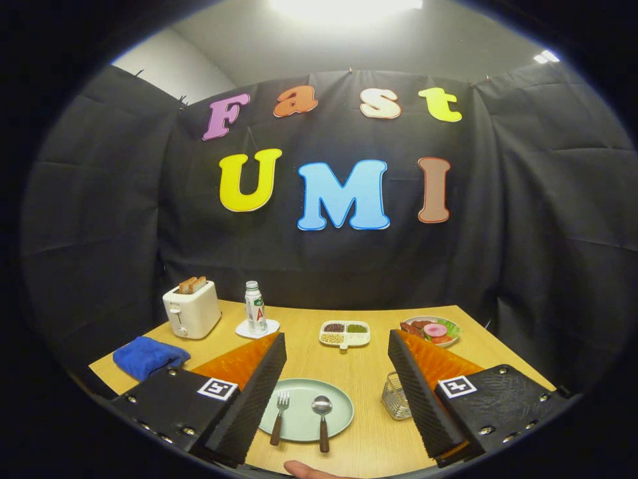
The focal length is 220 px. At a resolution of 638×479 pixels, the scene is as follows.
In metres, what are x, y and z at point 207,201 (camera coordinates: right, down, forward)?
(-0.344, -0.134, 0.600)

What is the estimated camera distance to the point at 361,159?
52.5cm

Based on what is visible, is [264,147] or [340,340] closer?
[340,340]

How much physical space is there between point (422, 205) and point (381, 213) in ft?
0.36

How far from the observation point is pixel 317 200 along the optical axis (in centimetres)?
54.1

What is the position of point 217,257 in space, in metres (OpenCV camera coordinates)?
(-0.301, 0.059, 0.593)

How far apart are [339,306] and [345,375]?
0.26 metres

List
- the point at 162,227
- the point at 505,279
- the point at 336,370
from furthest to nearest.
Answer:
the point at 162,227 > the point at 505,279 > the point at 336,370

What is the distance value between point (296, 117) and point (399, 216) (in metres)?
0.45

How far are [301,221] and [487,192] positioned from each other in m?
0.52

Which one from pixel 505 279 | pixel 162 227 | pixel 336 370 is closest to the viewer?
pixel 336 370

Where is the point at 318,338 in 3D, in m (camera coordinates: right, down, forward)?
(-0.004, 0.229, 0.401)

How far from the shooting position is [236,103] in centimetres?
58.7

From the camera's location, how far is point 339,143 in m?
0.54

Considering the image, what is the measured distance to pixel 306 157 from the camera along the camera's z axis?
1.803 ft

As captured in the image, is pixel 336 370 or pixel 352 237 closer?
pixel 336 370

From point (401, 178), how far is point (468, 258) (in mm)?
300

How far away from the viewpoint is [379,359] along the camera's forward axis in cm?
31.6

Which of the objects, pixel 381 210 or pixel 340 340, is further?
pixel 381 210

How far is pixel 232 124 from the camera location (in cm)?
59.0

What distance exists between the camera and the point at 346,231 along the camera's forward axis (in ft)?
1.74

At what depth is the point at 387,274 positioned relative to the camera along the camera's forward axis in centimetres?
51.6

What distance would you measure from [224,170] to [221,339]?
20.62 inches
